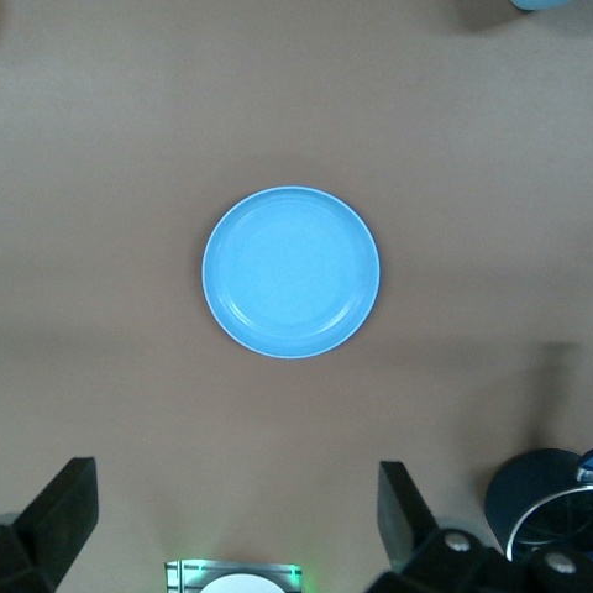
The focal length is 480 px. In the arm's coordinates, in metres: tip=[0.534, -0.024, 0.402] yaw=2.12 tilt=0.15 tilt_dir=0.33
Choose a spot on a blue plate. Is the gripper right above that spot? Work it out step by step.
Blue plate: at (290, 266)
Going straight down, the gripper lands at: (271, 261)
Offset right in the image ≈ 0.022 m
Offset up in the image ≈ -0.006 m
Image right, in the arm's axes = (cos(yaw), sin(yaw)) = (cos(2.12), sin(2.12)) = (-0.522, 0.853)
Image up, in the arm's axes = (-sin(yaw), cos(yaw)) = (-0.853, -0.522)
Move = offset right × image right + offset up × image up = 0.022 × (-0.522, 0.853) + (-0.006) × (-0.853, -0.522) = (-0.006, 0.022) m
Goal = tip + move = (0.534, -0.024) + (-0.006, 0.022) = (0.528, -0.002) m
Length of the move = √((-0.006)² + 0.022²) = 0.023 m
Lined up (within 0.02 m)? 0.023 ≥ 0.02, so no
